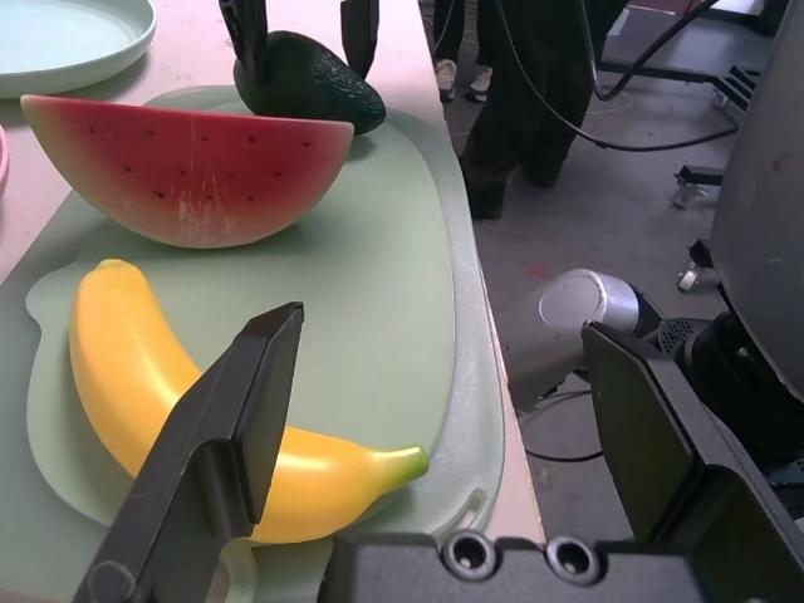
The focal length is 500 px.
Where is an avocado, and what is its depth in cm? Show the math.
Location: (299, 78)
Edges: (235, 66), (377, 93)
Size in pixels = √((377 - 235)² + (93 - 66)²) = 145 px
Physical size ≈ 9.1 cm
Distance from the camera = focal length × physical size / size in pixels = 500 × 9.1 / 145 = 31.4 cm
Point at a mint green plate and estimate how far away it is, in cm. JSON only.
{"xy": [59, 44], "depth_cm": 35.6}
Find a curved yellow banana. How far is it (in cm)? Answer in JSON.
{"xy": [132, 367], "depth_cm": 16.2}
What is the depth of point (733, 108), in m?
2.210
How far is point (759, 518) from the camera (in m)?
0.071
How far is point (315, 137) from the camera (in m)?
0.218
